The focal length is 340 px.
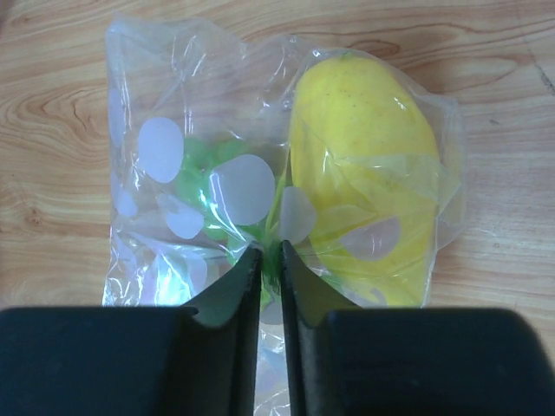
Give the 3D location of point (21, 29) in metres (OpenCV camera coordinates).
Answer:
(-0.205, -0.143, 0.269)

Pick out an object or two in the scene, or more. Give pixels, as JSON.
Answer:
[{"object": "green grapes", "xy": [201, 165]}]

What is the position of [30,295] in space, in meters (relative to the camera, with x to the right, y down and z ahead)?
(-0.279, 0.103, 0.381)

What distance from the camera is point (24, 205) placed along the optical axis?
1.102 feet

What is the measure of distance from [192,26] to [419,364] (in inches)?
8.71

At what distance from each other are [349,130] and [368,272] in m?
0.065

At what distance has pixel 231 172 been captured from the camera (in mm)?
165

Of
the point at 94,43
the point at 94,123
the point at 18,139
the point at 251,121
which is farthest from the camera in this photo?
the point at 18,139

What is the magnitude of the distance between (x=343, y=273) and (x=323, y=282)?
58mm

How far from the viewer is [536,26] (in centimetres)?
14.1

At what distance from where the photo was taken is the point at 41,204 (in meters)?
0.324

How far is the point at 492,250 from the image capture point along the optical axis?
17.2 cm

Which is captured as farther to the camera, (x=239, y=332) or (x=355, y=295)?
(x=355, y=295)

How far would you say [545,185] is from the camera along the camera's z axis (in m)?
0.155

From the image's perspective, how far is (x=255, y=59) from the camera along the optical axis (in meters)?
0.191

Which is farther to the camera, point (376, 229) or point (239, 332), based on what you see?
point (376, 229)

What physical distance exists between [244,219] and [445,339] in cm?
13.2

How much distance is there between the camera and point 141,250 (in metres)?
0.254
